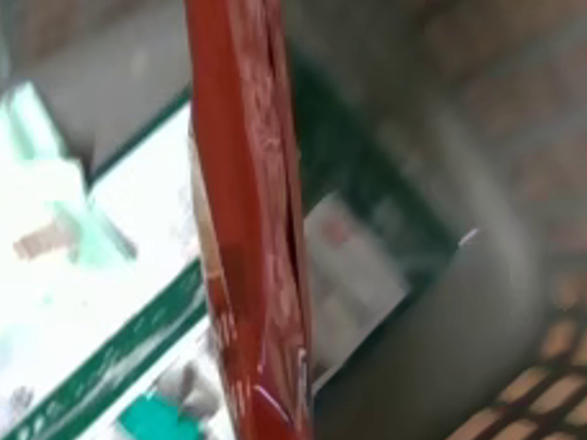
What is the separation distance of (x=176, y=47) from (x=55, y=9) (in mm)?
65

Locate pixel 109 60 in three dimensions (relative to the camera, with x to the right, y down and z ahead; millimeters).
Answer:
(-80, -69, 358)

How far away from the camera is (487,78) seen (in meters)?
0.388

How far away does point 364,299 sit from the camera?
383 mm

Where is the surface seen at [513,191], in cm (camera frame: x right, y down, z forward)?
(10.7, -1.4, 41.3)

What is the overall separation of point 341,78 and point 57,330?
0.173 metres

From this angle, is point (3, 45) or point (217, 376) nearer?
point (3, 45)

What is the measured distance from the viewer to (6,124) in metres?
0.335

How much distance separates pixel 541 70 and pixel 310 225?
0.395ft

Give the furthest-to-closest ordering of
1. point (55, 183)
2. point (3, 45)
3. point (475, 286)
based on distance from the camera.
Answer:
1. point (475, 286)
2. point (55, 183)
3. point (3, 45)

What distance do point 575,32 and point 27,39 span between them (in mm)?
217

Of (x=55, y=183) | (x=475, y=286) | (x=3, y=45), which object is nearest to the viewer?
(x=3, y=45)

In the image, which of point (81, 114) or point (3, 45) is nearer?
point (3, 45)

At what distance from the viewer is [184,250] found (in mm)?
356

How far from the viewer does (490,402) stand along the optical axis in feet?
1.279

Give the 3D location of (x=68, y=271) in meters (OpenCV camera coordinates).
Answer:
(-0.091, 0.021, 0.336)

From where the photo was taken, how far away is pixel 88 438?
329 millimetres

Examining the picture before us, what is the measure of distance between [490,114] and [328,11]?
0.298ft

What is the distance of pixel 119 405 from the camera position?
0.335 m

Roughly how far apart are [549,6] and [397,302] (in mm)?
145

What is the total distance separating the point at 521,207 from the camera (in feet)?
1.357

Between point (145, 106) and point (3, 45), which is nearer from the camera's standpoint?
point (3, 45)

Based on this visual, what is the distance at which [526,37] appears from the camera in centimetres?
35.8
